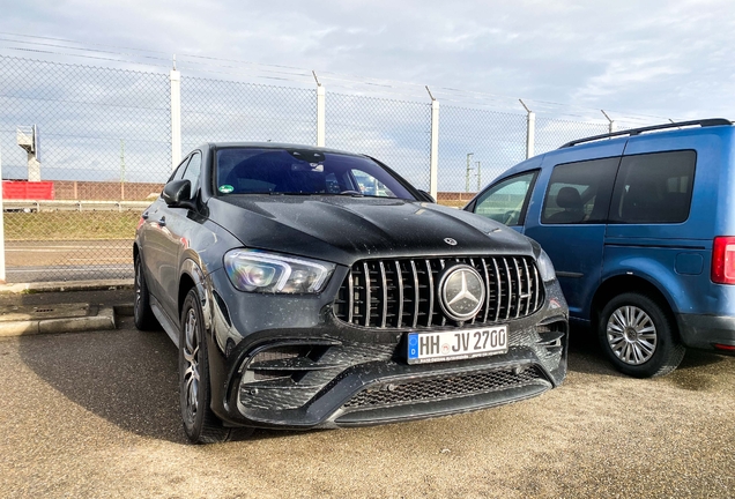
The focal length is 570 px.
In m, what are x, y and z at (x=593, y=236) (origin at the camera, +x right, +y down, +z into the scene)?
(1.71, -0.10, 4.35)

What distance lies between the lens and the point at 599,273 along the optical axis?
13.9ft

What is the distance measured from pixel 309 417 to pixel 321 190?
1.75 m

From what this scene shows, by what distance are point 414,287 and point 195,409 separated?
1190 mm

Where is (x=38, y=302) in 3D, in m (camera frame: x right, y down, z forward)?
(-3.39, 0.54, 5.92)

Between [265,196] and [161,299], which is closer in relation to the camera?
[265,196]

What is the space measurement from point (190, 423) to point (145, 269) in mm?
2311

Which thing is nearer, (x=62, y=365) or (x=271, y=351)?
(x=271, y=351)

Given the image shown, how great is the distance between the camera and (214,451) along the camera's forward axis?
8.84 feet

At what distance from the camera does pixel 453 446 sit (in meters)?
2.80

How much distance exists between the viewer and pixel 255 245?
2.51 meters

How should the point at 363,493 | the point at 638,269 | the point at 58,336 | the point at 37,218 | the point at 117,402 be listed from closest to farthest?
the point at 363,493 < the point at 117,402 < the point at 638,269 < the point at 58,336 < the point at 37,218

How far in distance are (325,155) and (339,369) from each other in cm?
221

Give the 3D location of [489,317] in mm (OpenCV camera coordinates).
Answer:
(565, 313, 2658)

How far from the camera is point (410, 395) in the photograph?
2.48 m

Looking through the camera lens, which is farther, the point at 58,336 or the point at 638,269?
the point at 58,336

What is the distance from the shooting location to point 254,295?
2383 mm

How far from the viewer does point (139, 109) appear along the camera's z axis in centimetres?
761

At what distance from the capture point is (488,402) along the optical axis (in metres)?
2.59

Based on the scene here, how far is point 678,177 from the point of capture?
3809mm

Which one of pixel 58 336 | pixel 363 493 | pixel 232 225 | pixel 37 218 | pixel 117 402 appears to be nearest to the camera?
pixel 363 493

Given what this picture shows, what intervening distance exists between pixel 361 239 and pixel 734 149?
2.56 m

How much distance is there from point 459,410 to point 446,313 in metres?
0.43
